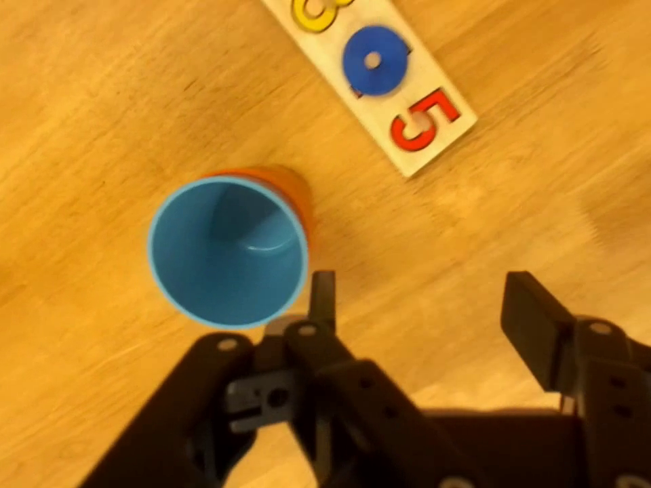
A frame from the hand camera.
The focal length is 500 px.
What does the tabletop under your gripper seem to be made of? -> It seems to be made of wood.
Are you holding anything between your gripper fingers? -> No, there is nothing held between my gripper fingers.
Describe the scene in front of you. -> I'm looking down at a light wooden surface with my dark gripper fingers at the bottom of the view. To the left is a cup with a blue interior and an orange outer side. Near the top is a pale board with colored numbers, including a red 5, and a blue disc with a hole resting on it.
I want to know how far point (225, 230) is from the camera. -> ~33.0 centimetres.
